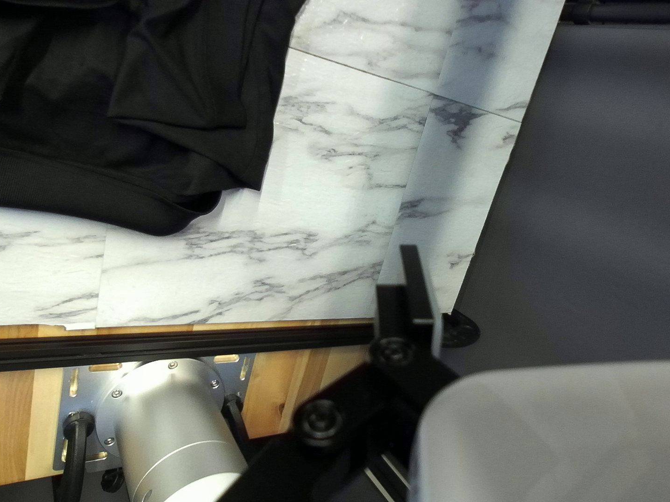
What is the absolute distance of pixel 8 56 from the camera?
1.082 ft

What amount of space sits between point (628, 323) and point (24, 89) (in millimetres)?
592

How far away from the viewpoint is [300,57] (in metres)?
0.446

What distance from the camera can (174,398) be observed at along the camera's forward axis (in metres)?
0.444

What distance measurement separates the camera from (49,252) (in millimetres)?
404

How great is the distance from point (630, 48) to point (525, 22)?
118mm

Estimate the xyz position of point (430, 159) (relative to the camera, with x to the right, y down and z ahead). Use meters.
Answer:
(0.111, -0.107, 0.569)

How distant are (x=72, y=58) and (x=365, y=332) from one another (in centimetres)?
41.7

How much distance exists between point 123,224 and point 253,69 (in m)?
0.165

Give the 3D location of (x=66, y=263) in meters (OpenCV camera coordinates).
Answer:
(-0.220, 0.011, 0.414)

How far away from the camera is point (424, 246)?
24.36 inches

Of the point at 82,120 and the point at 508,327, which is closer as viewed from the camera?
the point at 82,120

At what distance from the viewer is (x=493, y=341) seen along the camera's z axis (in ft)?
2.207

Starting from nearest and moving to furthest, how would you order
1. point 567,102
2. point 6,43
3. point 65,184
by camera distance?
1. point 6,43
2. point 65,184
3. point 567,102

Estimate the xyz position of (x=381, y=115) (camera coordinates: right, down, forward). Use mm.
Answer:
(49, -142, 512)

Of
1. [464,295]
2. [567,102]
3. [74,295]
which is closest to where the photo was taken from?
[74,295]

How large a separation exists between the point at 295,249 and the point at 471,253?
0.897ft

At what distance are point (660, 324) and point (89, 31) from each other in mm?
580

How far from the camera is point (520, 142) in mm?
631

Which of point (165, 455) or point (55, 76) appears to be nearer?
point (55, 76)

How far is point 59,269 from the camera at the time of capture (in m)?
0.413

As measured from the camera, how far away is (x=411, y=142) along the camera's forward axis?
0.544 meters
